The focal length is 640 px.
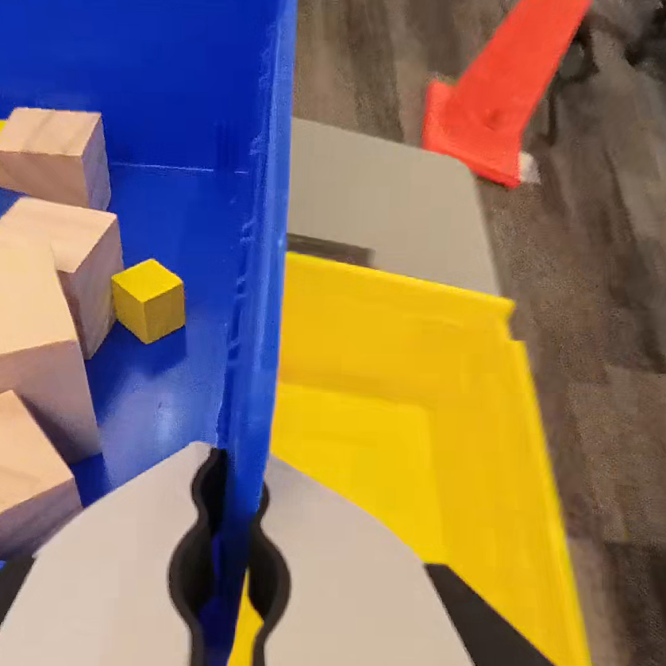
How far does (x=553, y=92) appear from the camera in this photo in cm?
245.8

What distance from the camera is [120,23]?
0.313m

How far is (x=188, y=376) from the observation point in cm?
23.5

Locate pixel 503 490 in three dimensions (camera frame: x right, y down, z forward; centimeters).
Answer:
(11.2, 10.9, 43.8)

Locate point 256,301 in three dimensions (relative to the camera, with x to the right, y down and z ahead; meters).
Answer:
(-0.016, -0.005, 0.135)

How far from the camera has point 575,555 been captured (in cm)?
140.3

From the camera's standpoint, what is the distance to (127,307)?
0.793ft

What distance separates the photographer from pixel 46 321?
0.176 m

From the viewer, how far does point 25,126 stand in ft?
0.925

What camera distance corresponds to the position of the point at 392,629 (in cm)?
7.8

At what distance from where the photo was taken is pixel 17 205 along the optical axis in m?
0.237
